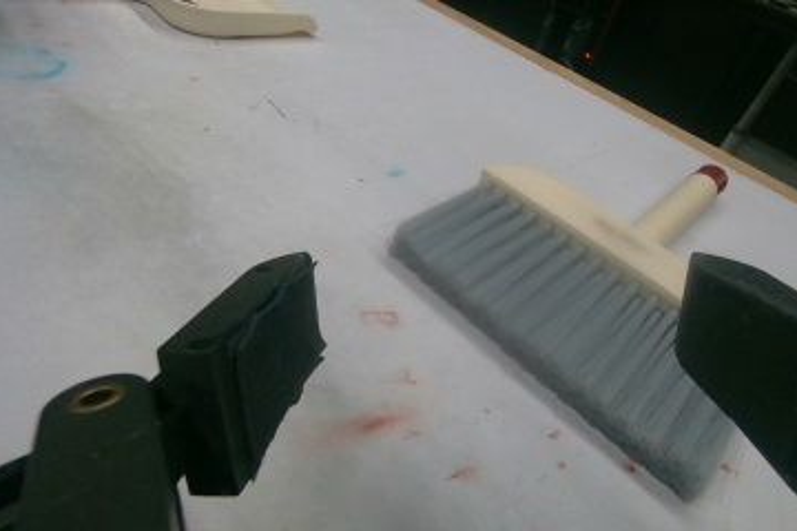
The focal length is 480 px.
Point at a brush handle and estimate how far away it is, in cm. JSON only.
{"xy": [687, 202], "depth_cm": 28.4}
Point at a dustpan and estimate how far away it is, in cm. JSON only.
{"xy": [240, 23], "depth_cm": 33.5}
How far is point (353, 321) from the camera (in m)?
0.180
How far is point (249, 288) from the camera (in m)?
0.082
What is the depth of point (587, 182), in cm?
31.4
